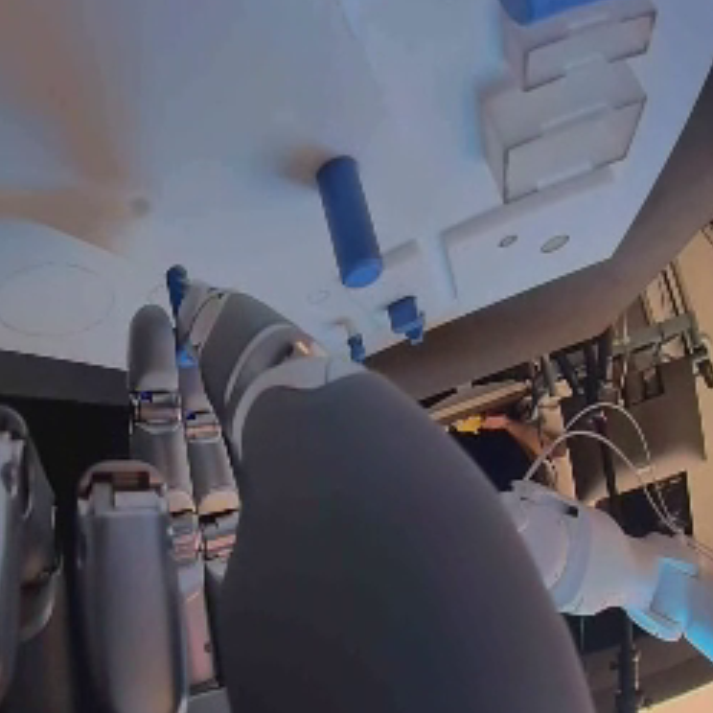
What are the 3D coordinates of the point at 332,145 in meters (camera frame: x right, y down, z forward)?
(-0.008, -0.067, 0.148)

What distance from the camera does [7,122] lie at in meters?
0.077

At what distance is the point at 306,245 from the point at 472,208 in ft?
0.315

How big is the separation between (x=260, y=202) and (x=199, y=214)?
26mm

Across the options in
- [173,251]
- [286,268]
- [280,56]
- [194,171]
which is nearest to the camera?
[280,56]

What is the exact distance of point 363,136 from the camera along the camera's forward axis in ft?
0.488

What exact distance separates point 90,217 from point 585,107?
0.640ft

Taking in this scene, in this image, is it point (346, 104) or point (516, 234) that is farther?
point (516, 234)

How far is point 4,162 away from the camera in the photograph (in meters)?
0.086

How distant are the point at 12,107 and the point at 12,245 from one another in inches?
2.38

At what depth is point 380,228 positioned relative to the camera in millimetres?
211

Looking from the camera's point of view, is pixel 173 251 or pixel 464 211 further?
pixel 464 211

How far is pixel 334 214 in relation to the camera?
0.138 meters

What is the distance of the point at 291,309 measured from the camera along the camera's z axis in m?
0.256

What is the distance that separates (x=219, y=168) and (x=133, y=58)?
52 millimetres

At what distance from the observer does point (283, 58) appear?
10.9 cm

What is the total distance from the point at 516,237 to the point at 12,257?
0.899 ft

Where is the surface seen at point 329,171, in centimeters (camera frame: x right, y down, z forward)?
(-0.9, -5.6, 14.3)

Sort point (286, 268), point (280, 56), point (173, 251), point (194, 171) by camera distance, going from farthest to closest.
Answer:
point (286, 268), point (173, 251), point (194, 171), point (280, 56)

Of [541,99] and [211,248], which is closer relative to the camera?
[541,99]

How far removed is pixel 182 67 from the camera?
97 mm

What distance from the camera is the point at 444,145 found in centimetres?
16.5

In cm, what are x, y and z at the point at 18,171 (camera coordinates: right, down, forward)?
(-10.5, -5.5, 9.2)
